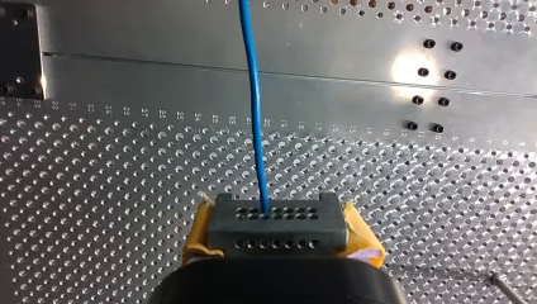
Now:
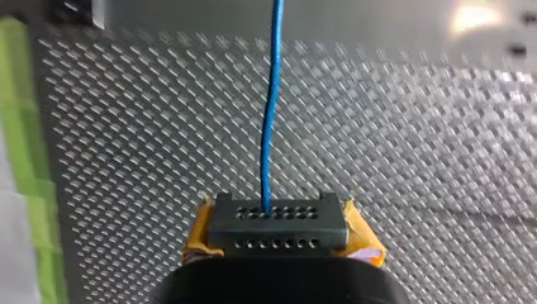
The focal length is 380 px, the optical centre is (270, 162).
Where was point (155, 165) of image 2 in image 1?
[98, 226]
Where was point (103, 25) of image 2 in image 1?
[54, 99]
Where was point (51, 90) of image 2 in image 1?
out of view
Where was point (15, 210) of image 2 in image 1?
out of view
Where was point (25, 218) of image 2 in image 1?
out of view
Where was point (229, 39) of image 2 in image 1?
[172, 114]
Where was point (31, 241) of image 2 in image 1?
out of view
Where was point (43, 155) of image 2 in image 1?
out of view
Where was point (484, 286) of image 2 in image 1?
out of view
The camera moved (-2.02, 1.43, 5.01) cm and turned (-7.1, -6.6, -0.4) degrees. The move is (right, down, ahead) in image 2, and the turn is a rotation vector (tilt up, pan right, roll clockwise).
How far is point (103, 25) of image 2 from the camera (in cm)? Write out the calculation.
Same point in image 1: (54, 99)
Lens distortion: small
Corrected for the turn = (54, 99) rotated by (7.1, 6.6, 0.4) degrees = (104, 53)
Disparity in y = 53 − 25 = 28 px
Pixels from centre = 53 − 162 = -109 px
Depth = (focal length × move down − pixels from centre × move ahead) ÷ disparity = (380 × 1.43 − (-109) × 5.01) ÷ 28 = (543.4 − (-546.09)) ÷ 28 = 1089.49 ÷ 28 = 38.9 cm
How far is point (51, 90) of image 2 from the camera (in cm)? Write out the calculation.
Same point in image 1: out of view, so can't triangulate
Depth ≈ 43.0 cm
